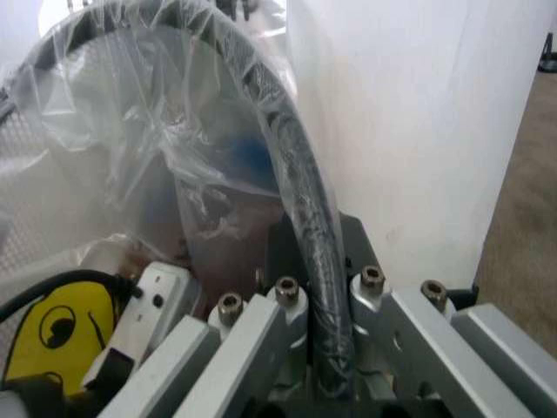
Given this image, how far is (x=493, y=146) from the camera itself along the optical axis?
17.37 inches

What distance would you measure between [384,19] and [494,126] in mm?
221

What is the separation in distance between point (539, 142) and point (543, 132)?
12.1 cm

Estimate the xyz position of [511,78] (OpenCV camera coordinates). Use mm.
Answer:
(342, -144, 403)

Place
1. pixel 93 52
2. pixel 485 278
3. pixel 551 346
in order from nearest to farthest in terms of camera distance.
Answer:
pixel 93 52, pixel 551 346, pixel 485 278

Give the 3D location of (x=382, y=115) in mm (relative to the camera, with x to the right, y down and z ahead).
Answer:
(162, -108, 422)

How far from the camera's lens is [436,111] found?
419mm

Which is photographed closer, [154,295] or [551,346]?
[154,295]

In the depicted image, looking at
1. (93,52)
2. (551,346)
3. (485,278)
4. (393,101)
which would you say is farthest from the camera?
(485,278)

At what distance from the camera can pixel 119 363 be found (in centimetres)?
14.5

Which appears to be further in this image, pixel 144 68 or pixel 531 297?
pixel 531 297

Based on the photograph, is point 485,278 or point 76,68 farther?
point 485,278

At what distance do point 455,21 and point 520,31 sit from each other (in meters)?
0.091

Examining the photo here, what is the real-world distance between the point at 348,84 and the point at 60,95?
350mm

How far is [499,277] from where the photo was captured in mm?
646

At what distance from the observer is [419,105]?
1.366ft

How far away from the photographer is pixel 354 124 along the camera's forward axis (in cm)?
42.7

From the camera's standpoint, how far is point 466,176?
0.460 meters

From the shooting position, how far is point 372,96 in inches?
16.21

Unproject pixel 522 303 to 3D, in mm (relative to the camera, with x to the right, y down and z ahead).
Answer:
(523, 144, 588)

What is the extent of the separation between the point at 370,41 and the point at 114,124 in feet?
1.133

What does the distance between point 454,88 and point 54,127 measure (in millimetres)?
471

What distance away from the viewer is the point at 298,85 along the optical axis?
0.404 m
